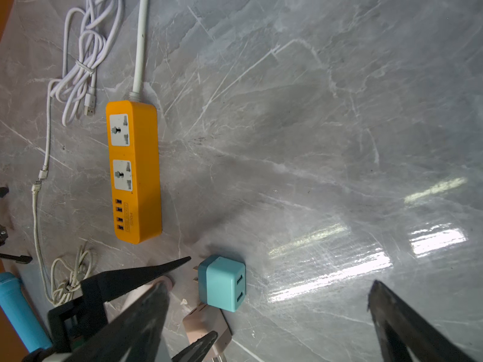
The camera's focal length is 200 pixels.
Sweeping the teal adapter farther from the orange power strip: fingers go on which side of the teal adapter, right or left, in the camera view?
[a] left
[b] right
a
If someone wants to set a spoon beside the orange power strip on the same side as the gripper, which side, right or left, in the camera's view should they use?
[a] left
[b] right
b
